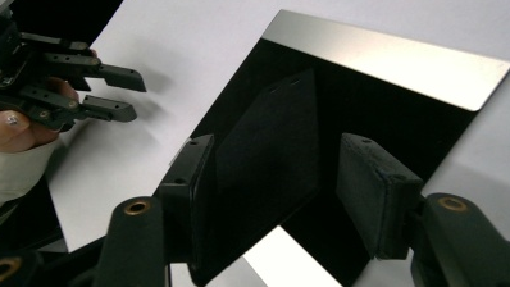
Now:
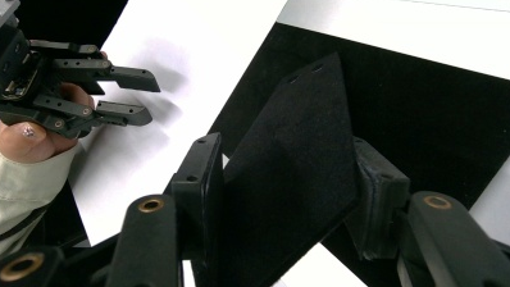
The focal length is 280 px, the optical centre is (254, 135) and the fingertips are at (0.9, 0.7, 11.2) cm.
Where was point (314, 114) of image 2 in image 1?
[289, 120]
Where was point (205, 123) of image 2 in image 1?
[190, 125]
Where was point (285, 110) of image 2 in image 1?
[264, 116]
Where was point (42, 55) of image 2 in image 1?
[32, 48]
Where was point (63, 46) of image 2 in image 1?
[54, 41]
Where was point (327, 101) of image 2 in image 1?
[301, 110]
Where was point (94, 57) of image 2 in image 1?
[84, 53]
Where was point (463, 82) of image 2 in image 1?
[412, 101]
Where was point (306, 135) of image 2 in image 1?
[282, 137]
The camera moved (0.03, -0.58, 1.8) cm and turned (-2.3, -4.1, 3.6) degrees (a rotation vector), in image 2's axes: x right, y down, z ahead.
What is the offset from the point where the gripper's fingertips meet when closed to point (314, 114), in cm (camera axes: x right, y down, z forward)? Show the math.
In image 1: (289, 120)
Lens distortion: small
With the camera's turn undone = (289, 120) rotated by (2.3, 4.1, -3.6) degrees = (308, 106)
Disparity in y = 106 - 114 = -8 px, too small to triangulate
Depth by eye ≈ 11.1 cm
Right of the camera = (x - centre x) × depth / focal length = (314 - 254) × 11.1 / 280 = 2.4 cm
Down from the camera = (y - centre y) × depth / focal length = (114 - 135) × 11.1 / 280 = -0.8 cm
From the fingertips = (right, down, depth) - fingertips = (2.4, -0.8, 11.1) - (0.9, 0.7, 11.2) = (1.5, -1.5, -0.1) cm
Would the fingertips close on that exact spot? maybe
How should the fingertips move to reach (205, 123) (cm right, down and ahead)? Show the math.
In image 1: (190, 125)
Lens distortion: small
With the camera's turn undone = (190, 125) rotated by (2.3, 4.1, -3.6) degrees = (210, 117)
Disparity in y = 117 - 123 = -6 px, too small to triangulate
Depth by eye ≈ 22.7 cm
Right of the camera = (x - centre x) × depth / focal length = (205 - 254) × 22.7 / 280 = -4.0 cm
Down from the camera = (y - centre y) × depth / focal length = (123 - 135) × 22.7 / 280 = -1.0 cm
From the fingertips = (right, down, depth) - fingertips = (-4.0, -1.0, 22.7) - (0.9, 0.7, 11.2) = (-4.9, -1.7, 11.5) cm
Would the fingertips close on that exact spot? no
